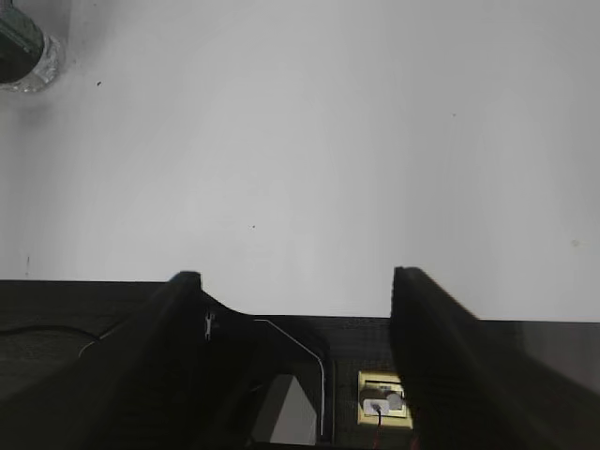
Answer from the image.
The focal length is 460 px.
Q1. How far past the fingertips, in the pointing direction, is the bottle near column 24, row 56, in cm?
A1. Roughly 27.5 centimeters.

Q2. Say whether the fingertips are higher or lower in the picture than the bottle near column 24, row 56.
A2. In the picture, the fingertips appear lower than the bottle near column 24, row 56.

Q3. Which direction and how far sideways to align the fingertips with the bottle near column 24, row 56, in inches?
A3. Approximately 8.0 inches left.

